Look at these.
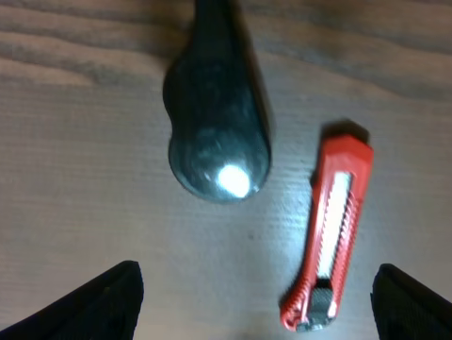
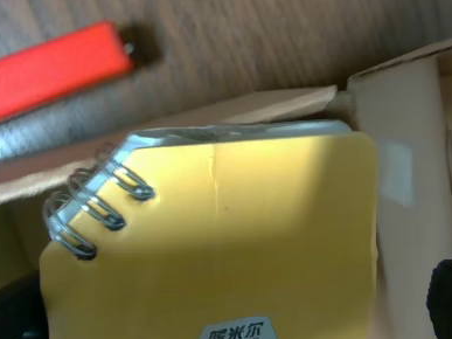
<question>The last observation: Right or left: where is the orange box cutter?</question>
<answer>Left</answer>
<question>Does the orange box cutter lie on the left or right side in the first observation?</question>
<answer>Right</answer>
